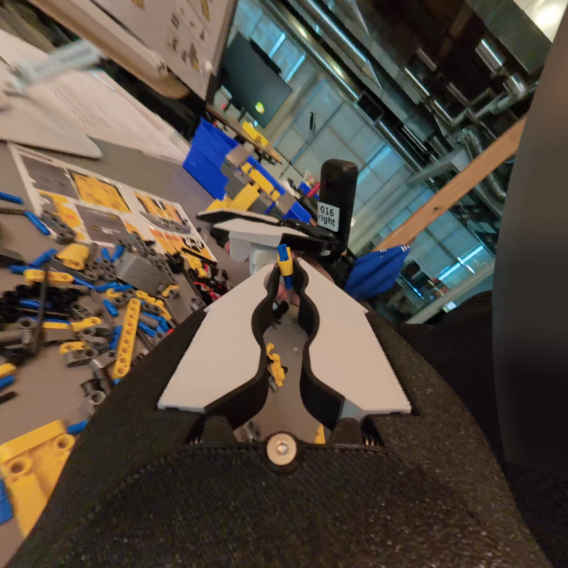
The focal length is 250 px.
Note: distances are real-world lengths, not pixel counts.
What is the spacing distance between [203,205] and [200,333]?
0.450m

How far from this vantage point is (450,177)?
4.567 meters

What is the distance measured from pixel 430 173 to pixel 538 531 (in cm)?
543.1

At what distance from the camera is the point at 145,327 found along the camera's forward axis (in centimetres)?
20.2

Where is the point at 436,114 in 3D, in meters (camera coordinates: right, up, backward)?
(2.294, 2.553, -3.864)

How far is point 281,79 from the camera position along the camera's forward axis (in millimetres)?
4956

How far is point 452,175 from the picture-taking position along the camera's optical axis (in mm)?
4490

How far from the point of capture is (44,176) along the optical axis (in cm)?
24.6

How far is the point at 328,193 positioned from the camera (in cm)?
31.0

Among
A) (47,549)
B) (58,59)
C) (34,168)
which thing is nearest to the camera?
(47,549)

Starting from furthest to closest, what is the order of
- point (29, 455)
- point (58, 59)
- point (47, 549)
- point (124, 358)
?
1. point (58, 59)
2. point (124, 358)
3. point (29, 455)
4. point (47, 549)

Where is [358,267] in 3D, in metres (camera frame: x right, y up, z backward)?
(0.608, 0.130, -2.058)

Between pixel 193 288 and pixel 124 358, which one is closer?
pixel 124 358

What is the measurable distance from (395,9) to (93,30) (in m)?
5.121

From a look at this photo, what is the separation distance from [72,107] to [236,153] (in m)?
0.246

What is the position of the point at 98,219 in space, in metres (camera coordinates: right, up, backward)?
(-0.188, 0.065, -0.258)

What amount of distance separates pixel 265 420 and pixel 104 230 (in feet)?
0.789

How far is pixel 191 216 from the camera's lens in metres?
0.417

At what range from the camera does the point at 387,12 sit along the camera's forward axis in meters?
3.649

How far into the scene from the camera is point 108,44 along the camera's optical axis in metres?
0.234

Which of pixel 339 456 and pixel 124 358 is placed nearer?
pixel 339 456

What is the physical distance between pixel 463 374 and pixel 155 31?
473 mm

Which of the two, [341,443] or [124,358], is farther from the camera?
[124,358]
